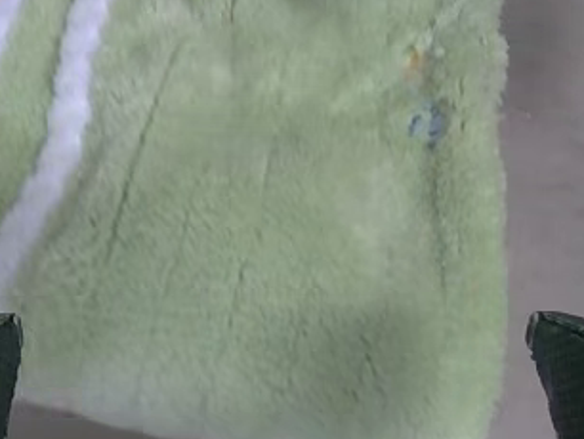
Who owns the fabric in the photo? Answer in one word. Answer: Unknown
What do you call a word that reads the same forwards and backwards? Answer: A palindrome
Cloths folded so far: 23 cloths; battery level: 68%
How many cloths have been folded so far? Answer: So far, 23 cloths have been folded.
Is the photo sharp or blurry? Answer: It is rather blurry, with soft edges and little fine detail.
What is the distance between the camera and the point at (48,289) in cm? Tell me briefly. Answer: 14.6cm from the camera.
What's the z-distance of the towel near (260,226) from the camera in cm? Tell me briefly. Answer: About 15.4cm from the camera.
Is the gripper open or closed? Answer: It is open.
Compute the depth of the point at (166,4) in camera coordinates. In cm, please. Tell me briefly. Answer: About 18.0cm from the camera.
